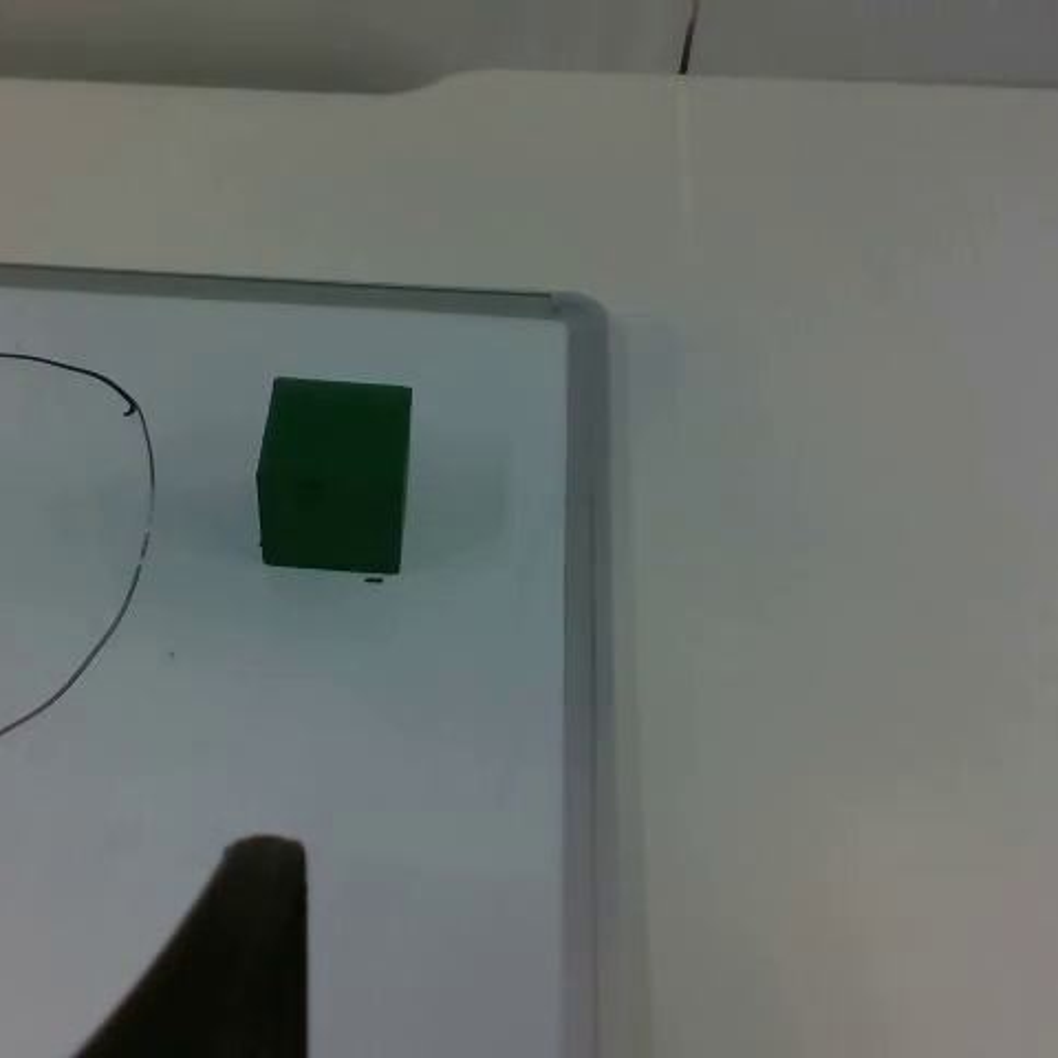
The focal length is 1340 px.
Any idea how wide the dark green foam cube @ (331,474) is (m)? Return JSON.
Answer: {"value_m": 0.050}
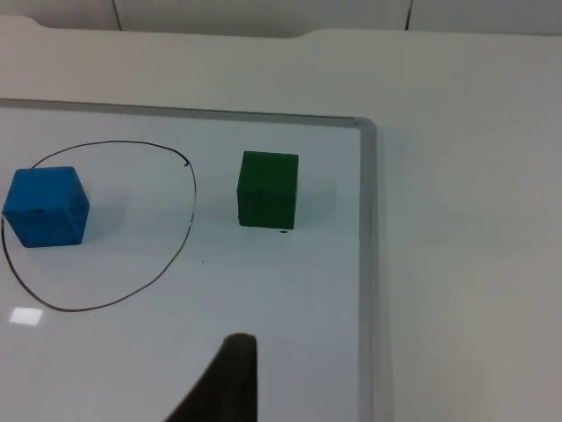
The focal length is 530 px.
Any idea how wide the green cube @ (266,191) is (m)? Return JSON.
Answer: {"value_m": 0.050}
